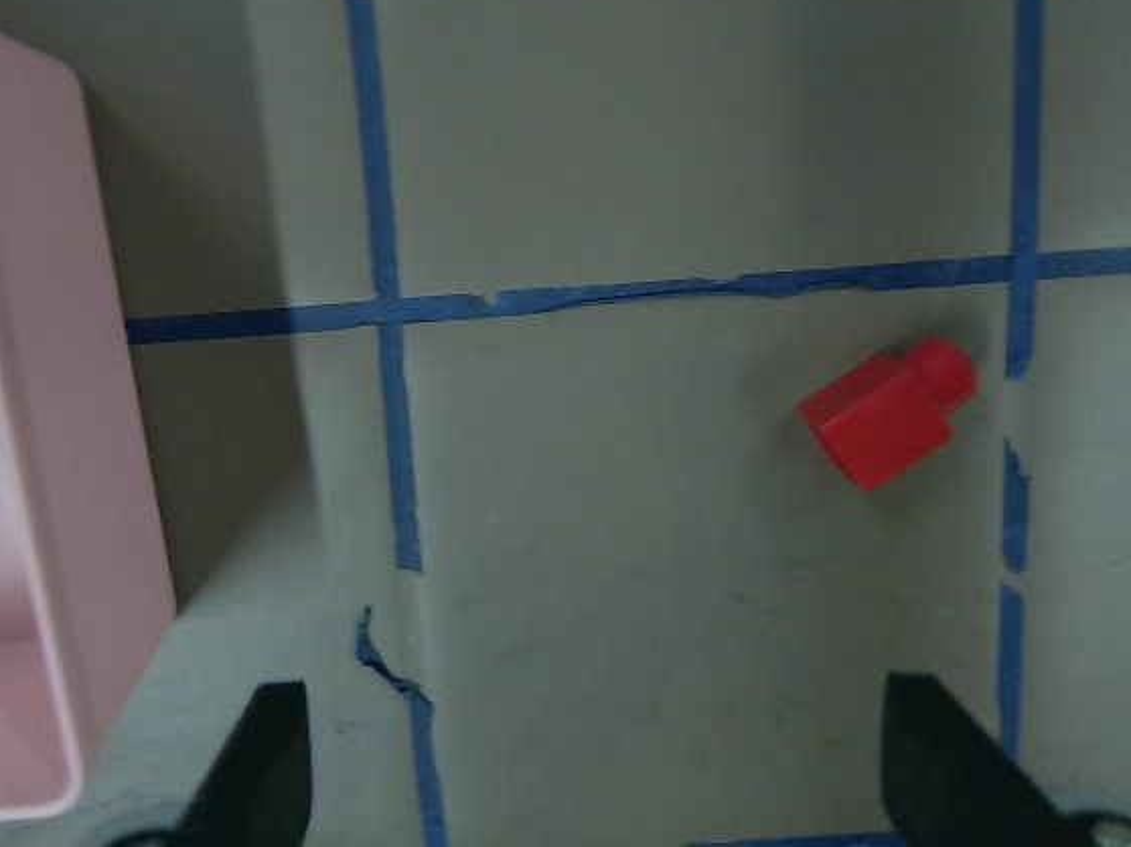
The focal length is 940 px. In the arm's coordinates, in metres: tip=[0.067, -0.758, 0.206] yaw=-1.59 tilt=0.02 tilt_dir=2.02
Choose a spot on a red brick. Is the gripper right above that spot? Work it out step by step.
Red brick: at (888, 414)
Spot straight below the gripper: (561, 447)
Offset right in the image ≈ 0.113 m
Offset up in the image ≈ 0.016 m
Image right, in the arm's axes = (cos(yaw), sin(yaw)) = (cos(-1.59), sin(-1.59)) = (-0.019, -1.000)
Image up, in the arm's axes = (-sin(yaw), cos(yaw)) = (1.000, -0.019)
Move = offset right × image right + offset up × image up = 0.113 × (-0.019, -1.000) + 0.016 × (1.000, -0.019) = (0.014, -0.113) m
New position = tip + move = (0.067, -0.758) + (0.014, -0.113) = (0.081, -0.871) m
Length of the move = √(0.014² + (-0.113)²) = 0.114 m
Lined up (within 0.02 m)? 0.114 ≥ 0.02, so no
